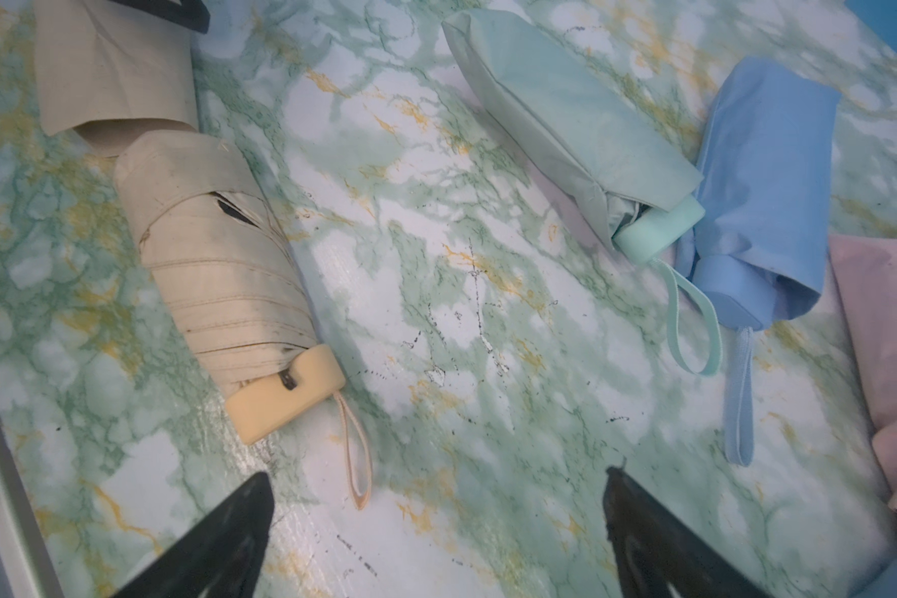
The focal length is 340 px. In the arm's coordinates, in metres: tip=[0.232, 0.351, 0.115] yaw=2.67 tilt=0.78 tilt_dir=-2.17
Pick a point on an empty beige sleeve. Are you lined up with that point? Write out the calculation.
Empty beige sleeve: at (112, 79)
Going straight down, the gripper lands at: (409, 452)
Offset right in the picture ≈ -0.179 m
Offset up in the picture ≈ 0.188 m
Picture right, in the arm's axes = (cos(yaw), sin(yaw)) = (cos(2.67), sin(2.67)) = (-0.891, 0.454)
Picture up, in the arm's axes = (-sin(yaw), cos(yaw)) = (-0.454, -0.891)
Move = offset right · picture right + offset up · picture up = -0.179 · (-0.891, 0.454) + 0.188 · (-0.454, -0.891) = (0.074, -0.249) m
New position = tip + move = (0.232, 0.351) + (0.074, -0.249) = (0.306, 0.102) m
Length of the move = √(0.074² + (-0.249)²) = 0.260 m
Lined up (within 0.02 m)? 0.260 ≥ 0.02, so no
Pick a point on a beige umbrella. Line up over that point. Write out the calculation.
Beige umbrella: at (224, 274)
Going straight down, the gripper lands at: (409, 452)
Offset right in the picture ≈ -0.093 m
Offset up in the picture ≈ 0.077 m
Picture right, in the arm's axes = (cos(yaw), sin(yaw)) = (cos(2.67), sin(2.67)) = (-0.891, 0.454)
Picture up, in the arm's axes = (-sin(yaw), cos(yaw)) = (-0.454, -0.891)
Move = offset right · picture right + offset up · picture up = -0.093 · (-0.891, 0.454) + 0.077 · (-0.454, -0.891) = (0.048, -0.111) m
New position = tip + move = (0.232, 0.351) + (0.048, -0.111) = (0.280, 0.240) m
Length of the move = √(0.048² + (-0.111)²) = 0.121 m
Lined up before moving (within 0.02 m)? 0.121 ≥ 0.02, so no
